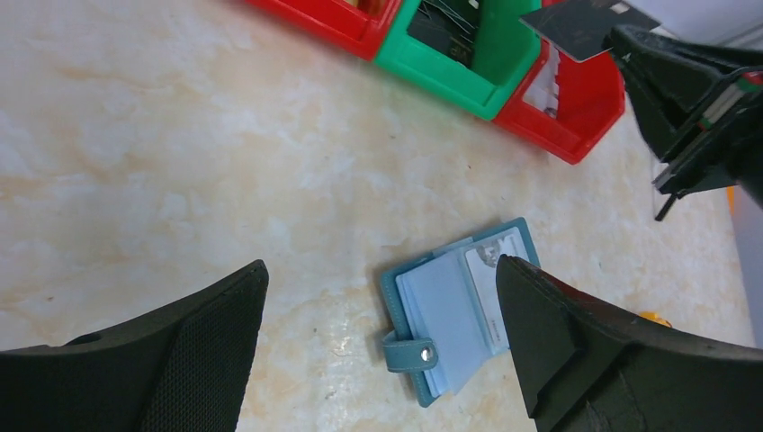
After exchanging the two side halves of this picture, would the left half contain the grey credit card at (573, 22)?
yes
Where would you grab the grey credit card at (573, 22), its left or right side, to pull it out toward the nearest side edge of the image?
right
